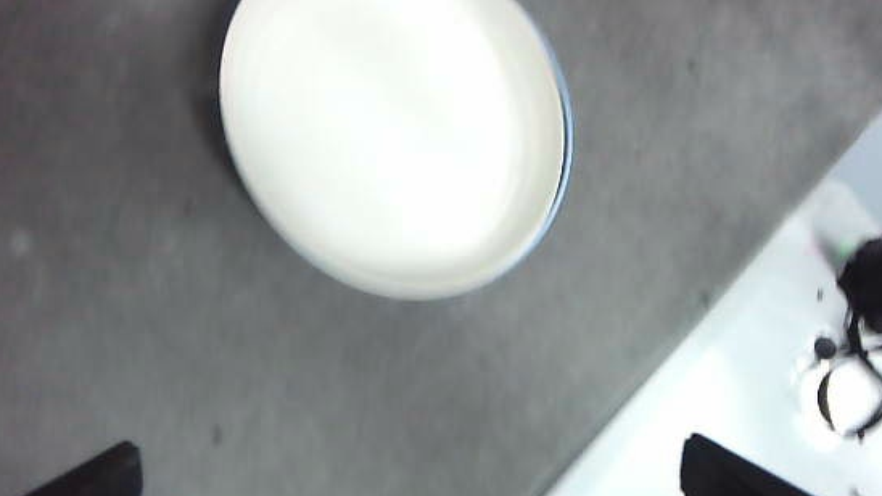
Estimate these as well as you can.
Question: What is the separation between the fingertips and the white plate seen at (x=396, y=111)?
Answer: 12.8 inches

